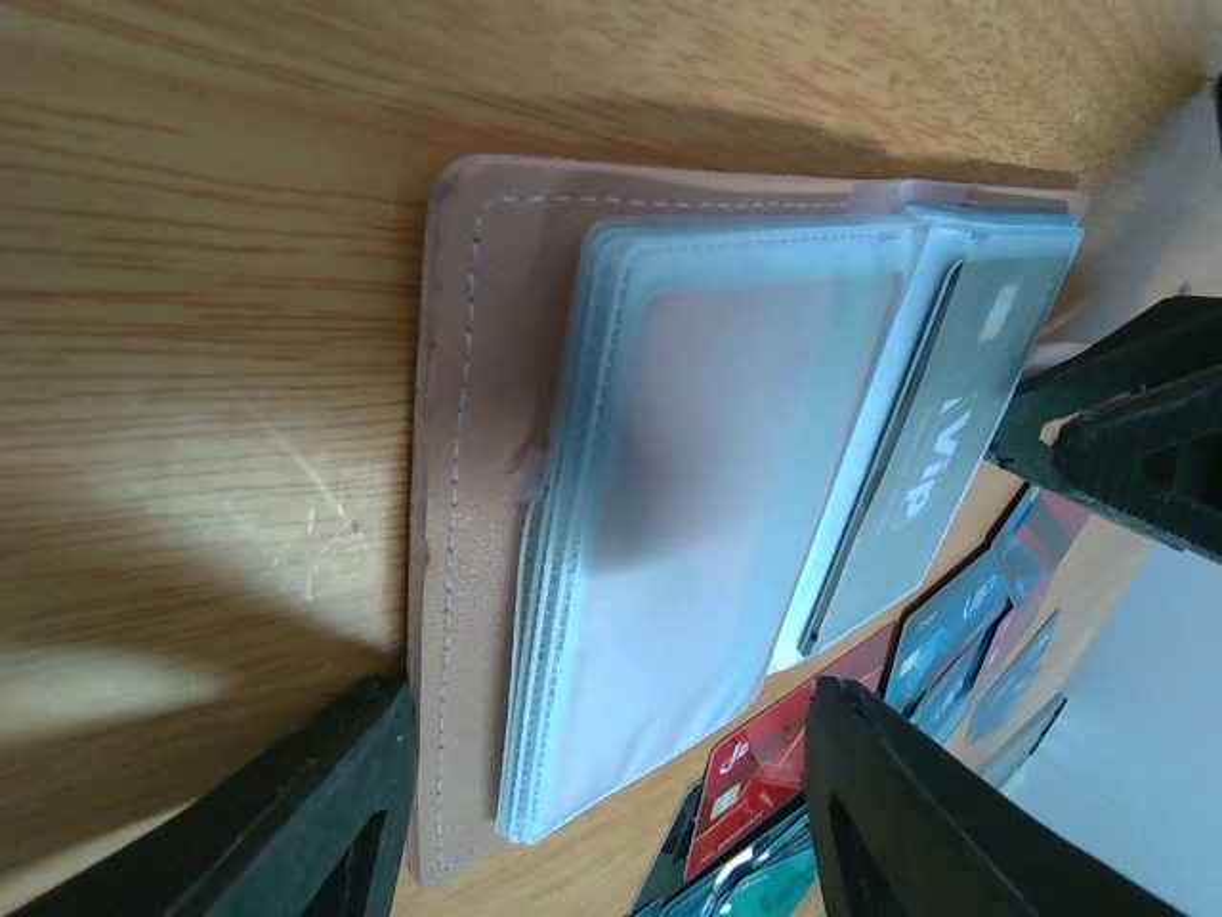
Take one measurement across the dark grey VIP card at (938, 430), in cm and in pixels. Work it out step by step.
Physical span ≈ 8.5 cm
Endpoints: (851, 631), (1014, 258)
Span in pixels = √((1014 - 851)² + (631 - 258)²) = 407 px
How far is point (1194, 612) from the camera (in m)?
0.661
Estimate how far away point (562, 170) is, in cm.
7.2
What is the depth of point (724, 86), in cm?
8.6
